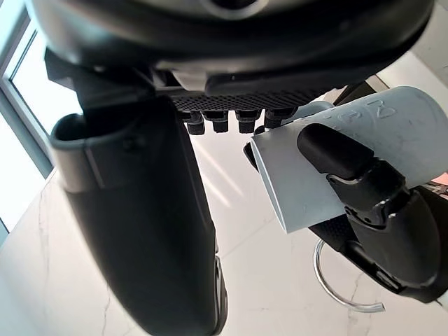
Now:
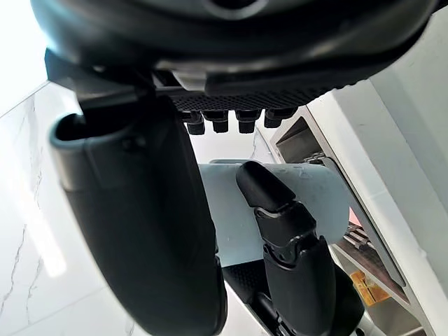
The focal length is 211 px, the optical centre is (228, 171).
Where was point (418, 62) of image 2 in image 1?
out of view
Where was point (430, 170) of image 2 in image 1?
out of view
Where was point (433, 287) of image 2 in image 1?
out of view
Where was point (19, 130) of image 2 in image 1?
hidden
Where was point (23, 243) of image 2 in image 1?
hidden
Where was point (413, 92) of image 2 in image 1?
out of view
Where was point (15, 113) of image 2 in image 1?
hidden
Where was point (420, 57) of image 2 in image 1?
out of view
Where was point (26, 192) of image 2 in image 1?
hidden
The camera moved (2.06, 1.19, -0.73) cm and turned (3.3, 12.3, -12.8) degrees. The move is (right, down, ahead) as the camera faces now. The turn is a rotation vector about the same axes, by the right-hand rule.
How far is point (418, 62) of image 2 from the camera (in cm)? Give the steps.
Same point in image 1: out of view, so can't triangulate
Depth by eye: about 23.4 cm
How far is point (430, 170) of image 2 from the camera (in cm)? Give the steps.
Same point in image 1: out of view, so can't triangulate
Depth by eye: about 22.4 cm
